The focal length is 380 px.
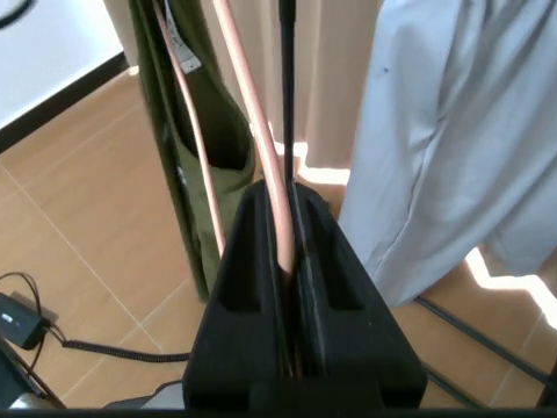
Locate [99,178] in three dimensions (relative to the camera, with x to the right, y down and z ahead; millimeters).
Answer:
(-661, -113, 1337)

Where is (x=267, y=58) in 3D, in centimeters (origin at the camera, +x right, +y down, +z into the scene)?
(-2.8, -36.8, 92.0)

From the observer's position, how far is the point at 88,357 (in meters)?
1.023

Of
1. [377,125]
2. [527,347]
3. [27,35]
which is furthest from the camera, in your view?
[27,35]

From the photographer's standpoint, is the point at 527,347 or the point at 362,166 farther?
the point at 527,347

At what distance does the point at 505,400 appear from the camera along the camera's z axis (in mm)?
886

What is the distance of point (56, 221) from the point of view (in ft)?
4.148

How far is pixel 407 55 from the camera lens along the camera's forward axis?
38.1 cm

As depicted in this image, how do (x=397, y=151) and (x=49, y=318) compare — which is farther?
(x=49, y=318)

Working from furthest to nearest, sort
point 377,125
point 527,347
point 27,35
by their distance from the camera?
1. point 27,35
2. point 527,347
3. point 377,125

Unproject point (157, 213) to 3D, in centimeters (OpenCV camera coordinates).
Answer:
(-40.9, 1.4, 123.9)

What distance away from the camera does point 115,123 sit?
4.779 feet

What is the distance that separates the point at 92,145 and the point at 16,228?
0.405 meters

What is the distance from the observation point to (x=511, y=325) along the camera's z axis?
3.128ft

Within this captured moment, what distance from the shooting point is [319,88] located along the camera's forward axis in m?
0.878

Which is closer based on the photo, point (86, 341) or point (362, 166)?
point (362, 166)

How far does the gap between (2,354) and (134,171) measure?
1016 millimetres

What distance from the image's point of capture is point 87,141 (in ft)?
4.687

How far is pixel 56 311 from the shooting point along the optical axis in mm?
1099

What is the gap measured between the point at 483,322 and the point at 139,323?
918 mm

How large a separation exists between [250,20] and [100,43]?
1.104 m

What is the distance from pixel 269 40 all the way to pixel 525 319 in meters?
0.911

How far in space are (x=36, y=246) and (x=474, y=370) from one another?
1.350m
